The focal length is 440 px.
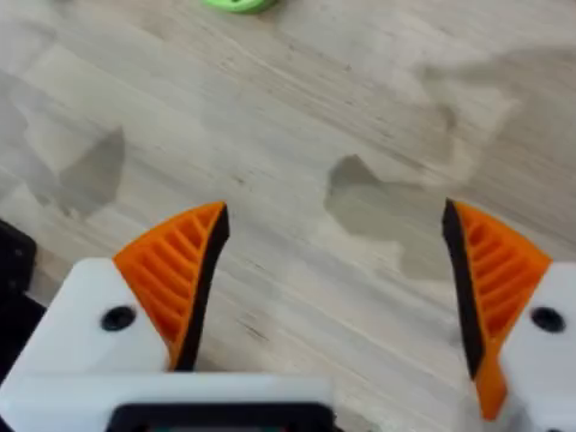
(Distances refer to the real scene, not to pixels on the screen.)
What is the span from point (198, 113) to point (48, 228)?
0.211 metres

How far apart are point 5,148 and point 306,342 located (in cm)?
35.0

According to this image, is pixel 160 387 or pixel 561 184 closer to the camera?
pixel 160 387

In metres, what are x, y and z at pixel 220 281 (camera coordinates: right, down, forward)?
(-0.060, 0.059, 0.403)

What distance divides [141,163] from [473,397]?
0.345 metres

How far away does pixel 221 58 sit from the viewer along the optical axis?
0.354 metres

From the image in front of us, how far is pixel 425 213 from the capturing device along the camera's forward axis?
323 mm

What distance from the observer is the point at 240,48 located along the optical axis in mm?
346

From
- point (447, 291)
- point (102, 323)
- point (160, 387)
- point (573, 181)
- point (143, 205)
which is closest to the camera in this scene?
point (160, 387)

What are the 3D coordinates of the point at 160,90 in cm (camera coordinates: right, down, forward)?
(-10.7, -10.6, 38.0)

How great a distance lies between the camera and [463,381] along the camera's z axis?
342mm

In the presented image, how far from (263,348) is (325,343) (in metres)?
0.060

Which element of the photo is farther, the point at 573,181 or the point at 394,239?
the point at 394,239

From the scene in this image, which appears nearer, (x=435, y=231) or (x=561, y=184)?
(x=561, y=184)

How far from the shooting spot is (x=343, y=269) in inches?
14.07

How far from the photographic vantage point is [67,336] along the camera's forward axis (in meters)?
0.117

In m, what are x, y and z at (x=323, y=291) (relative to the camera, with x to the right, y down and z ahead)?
(0.030, 0.063, 0.369)

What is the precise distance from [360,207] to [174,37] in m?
0.204

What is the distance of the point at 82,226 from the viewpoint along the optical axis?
446mm

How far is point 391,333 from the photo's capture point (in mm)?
355

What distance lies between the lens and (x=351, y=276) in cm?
35.6

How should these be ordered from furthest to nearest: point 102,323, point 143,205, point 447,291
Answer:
point 143,205, point 447,291, point 102,323

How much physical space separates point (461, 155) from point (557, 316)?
0.211 m
